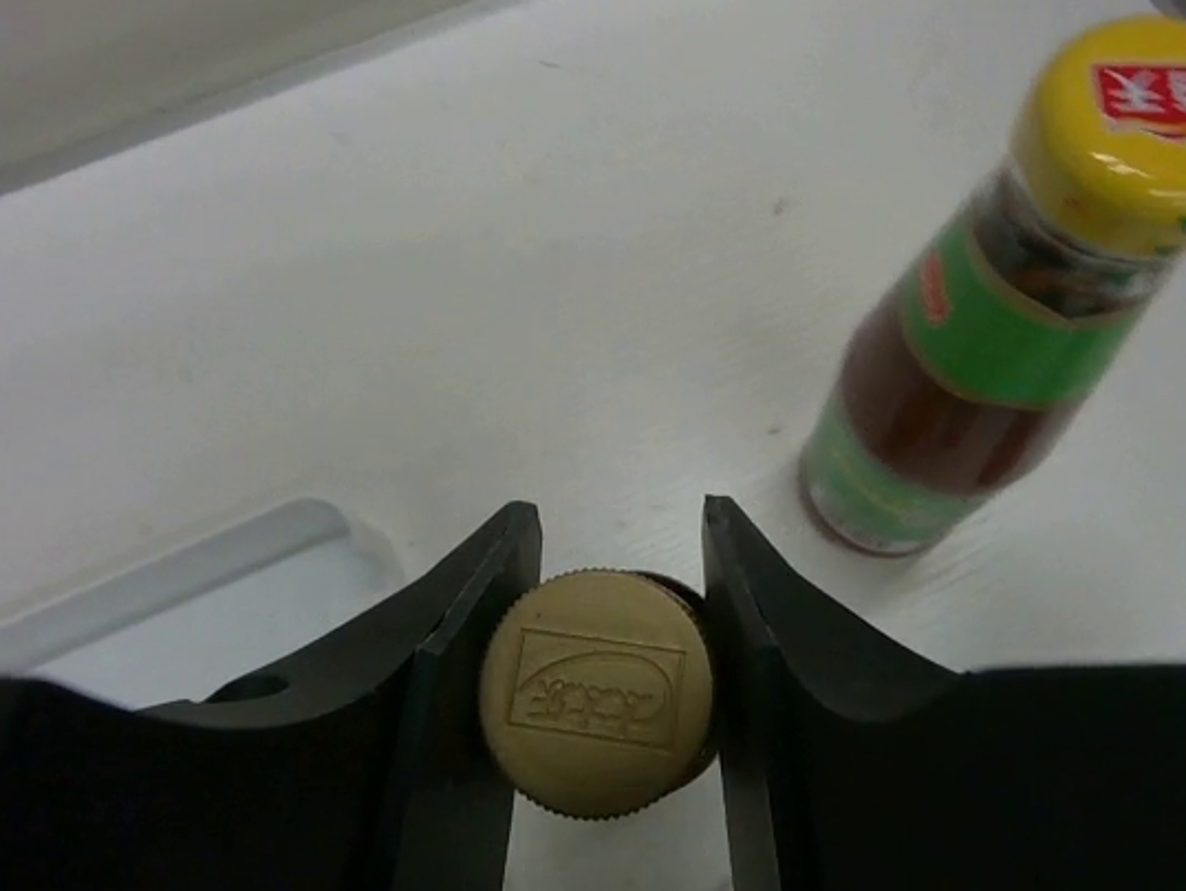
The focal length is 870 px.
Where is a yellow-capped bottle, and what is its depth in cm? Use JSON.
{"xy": [1154, 124], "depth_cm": 11.3}
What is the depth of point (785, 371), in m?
0.31
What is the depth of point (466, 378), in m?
0.31
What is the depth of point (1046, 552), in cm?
28.1
